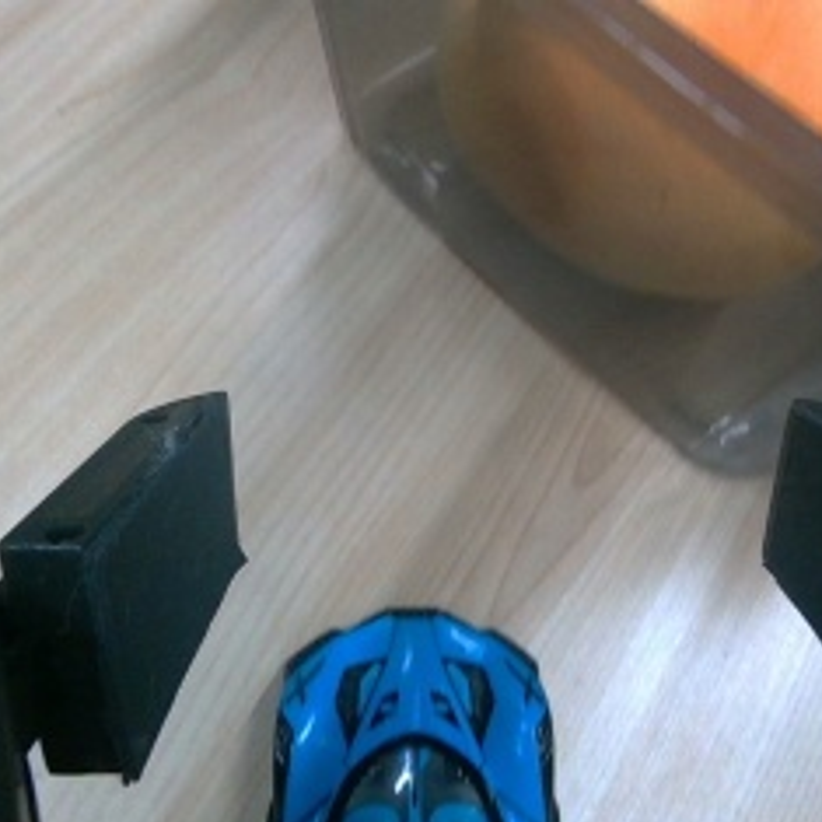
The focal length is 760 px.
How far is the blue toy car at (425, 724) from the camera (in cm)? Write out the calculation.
Actual span ≈ 6.5 cm
Opposite edges: (278, 724), (550, 724)
Apparent span = 550 − 278 = 272 px
Distance from the camera = focal length × actual span / apparent span = 760 × 6.5 / 272 = 18.2 cm
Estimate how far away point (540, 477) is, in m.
0.229
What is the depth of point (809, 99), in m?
0.160
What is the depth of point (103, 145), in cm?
27.0
